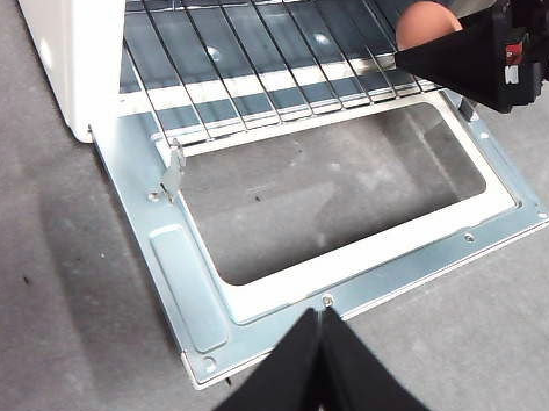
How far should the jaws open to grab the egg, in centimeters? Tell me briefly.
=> Edge to edge, the egg spans 4.2 cm.
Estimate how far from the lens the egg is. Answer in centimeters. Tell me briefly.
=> From the viewpoint of this photo, the egg is 38.2 cm away.
